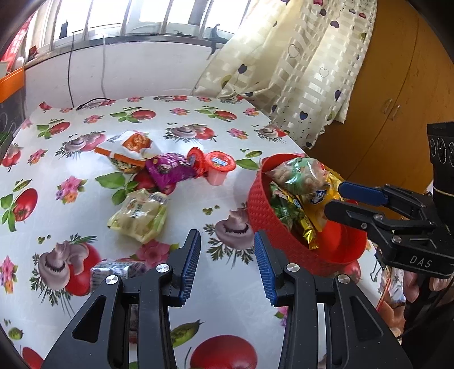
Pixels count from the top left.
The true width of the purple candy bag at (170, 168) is 0.050 meters.
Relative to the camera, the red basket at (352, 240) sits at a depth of 0.218 meters.
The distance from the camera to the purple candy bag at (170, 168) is 0.205 meters.
